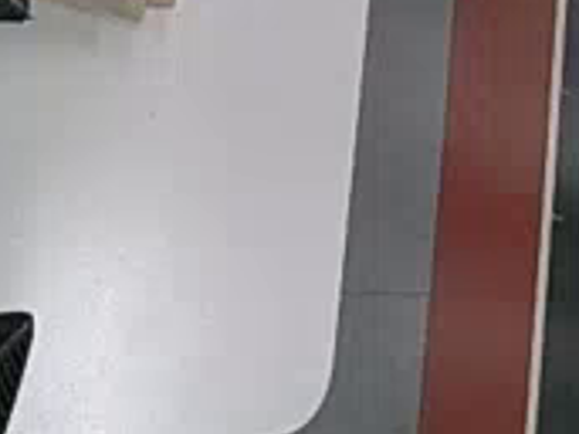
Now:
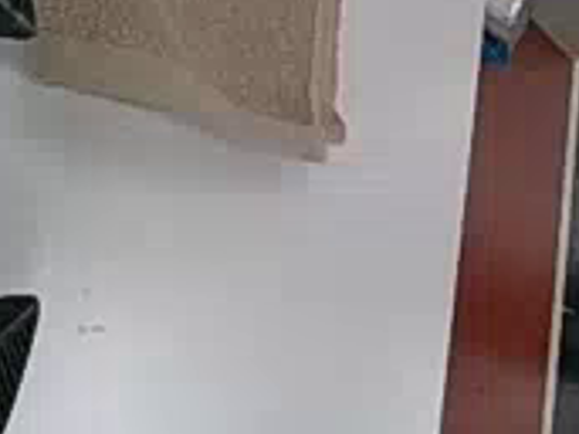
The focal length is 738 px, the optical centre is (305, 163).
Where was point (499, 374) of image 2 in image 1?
[487, 280]
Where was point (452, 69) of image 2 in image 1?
out of view
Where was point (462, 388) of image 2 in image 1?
[449, 293]
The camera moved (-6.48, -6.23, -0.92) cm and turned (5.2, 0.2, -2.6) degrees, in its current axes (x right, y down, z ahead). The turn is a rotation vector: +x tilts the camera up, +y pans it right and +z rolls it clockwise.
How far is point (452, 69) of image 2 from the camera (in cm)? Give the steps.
Same point in image 1: out of view, so can't triangulate
Estimated depth ≈ 47.6 cm
